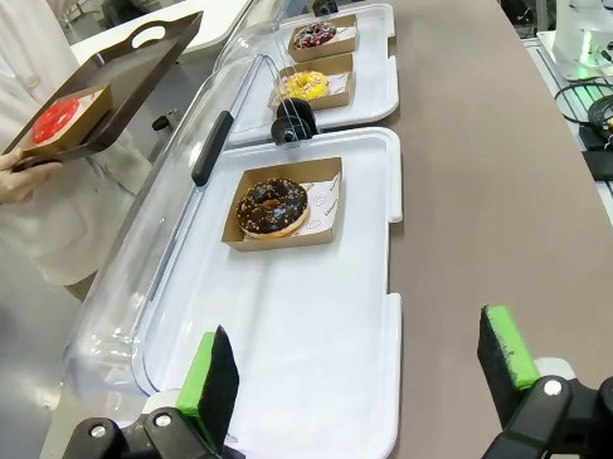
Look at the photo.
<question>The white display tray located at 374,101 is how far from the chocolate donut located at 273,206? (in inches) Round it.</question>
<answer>10 inches</answer>
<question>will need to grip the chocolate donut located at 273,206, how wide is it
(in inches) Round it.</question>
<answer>4 inches</answer>
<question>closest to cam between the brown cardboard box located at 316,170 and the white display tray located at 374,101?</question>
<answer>The brown cardboard box</answer>
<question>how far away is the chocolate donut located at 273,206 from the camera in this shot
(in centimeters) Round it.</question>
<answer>56 centimeters</answer>
